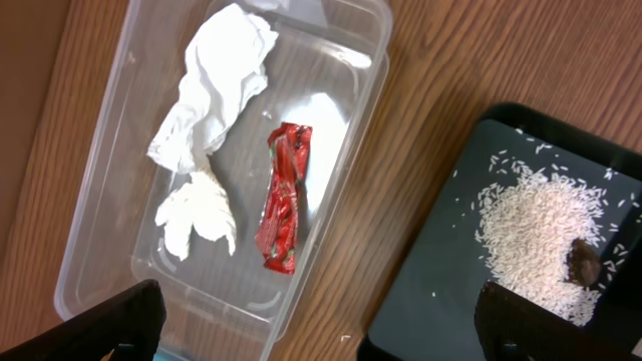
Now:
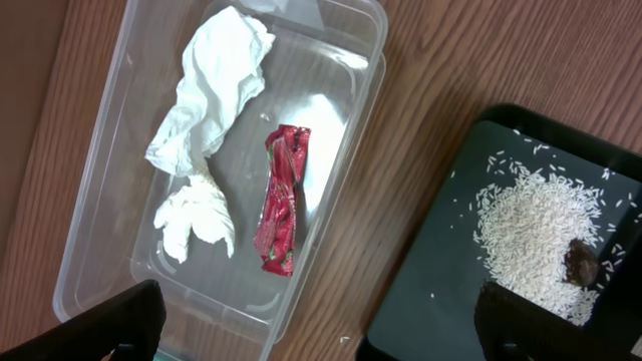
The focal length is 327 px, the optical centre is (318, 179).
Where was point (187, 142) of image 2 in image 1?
[189, 140]
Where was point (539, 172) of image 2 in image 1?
[541, 172]
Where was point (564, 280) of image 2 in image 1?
[566, 280]
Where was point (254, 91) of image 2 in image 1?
[256, 89]
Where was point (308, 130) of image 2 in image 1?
[310, 128]
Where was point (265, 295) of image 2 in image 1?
[266, 293]
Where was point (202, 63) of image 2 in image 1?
[204, 60]
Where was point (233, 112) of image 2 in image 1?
[235, 110]
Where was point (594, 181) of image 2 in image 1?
[596, 180]
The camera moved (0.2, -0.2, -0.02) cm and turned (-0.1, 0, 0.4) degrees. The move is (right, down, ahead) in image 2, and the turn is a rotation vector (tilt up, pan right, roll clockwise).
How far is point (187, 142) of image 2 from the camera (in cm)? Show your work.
Match in image 1: (189, 140)
Lens distortion: small
Corrected for the turn = (189, 140) rotated by (0.1, 0, -0.4) degrees = (189, 140)
Parallax in x = 189 - 187 = 2 px, too small to triangulate
Estimated depth ~ 29.0 cm
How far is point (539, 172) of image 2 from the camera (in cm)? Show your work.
Match in image 1: (541, 172)
Lens distortion: small
Corrected for the turn = (541, 172) rotated by (0.1, 0, -0.4) degrees = (541, 170)
Parallax in x = 541 - 539 = 2 px, too small to triangulate
Estimated depth ~ 28.7 cm
